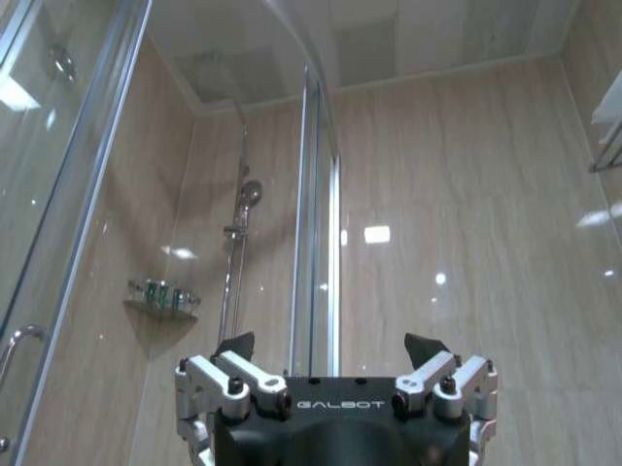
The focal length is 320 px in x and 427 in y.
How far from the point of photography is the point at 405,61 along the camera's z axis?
1446mm

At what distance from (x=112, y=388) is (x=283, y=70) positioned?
49.15 inches

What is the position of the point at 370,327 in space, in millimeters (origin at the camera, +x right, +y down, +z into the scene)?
(227, 267, 1233)

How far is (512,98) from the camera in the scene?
1414 mm

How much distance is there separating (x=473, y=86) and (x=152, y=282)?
1.612 metres

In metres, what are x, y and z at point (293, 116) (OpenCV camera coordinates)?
(-0.099, -0.478, 1.674)

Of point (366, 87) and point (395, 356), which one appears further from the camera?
point (366, 87)

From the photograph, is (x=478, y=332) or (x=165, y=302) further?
(x=165, y=302)

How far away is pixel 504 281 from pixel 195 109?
5.419ft

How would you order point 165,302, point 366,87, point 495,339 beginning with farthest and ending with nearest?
point 366,87, point 165,302, point 495,339

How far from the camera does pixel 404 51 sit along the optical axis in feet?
4.607

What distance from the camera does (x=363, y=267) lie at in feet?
4.310

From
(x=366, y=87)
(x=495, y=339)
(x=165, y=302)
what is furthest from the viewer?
(x=366, y=87)

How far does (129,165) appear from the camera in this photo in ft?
4.450

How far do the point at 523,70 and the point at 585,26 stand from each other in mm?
235

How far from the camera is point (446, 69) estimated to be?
1.477m

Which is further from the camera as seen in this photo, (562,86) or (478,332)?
(562,86)

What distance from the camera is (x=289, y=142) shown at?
1.623 metres

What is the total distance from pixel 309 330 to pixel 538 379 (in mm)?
795

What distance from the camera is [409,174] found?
1404mm

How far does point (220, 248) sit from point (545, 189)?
1400 millimetres

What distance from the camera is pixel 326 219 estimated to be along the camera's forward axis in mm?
1221

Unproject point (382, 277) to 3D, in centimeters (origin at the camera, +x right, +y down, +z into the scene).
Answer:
(28.3, 12.4, 128.5)
